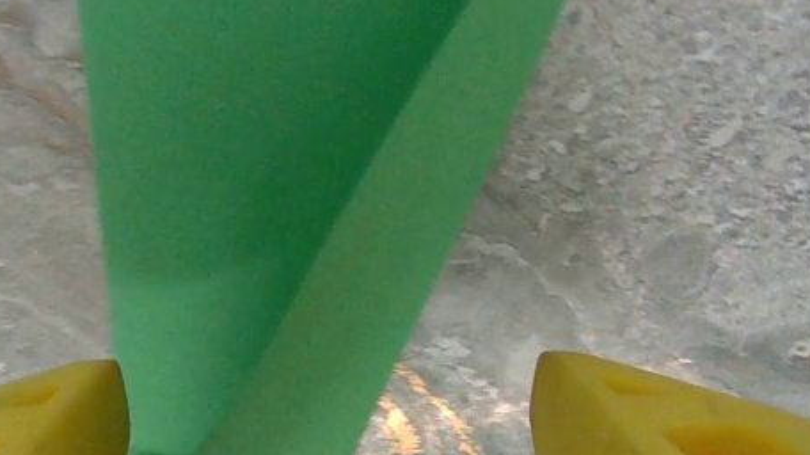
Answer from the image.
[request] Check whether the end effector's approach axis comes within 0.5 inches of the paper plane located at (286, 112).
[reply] No.
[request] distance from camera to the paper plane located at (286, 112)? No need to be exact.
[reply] 4 inches.
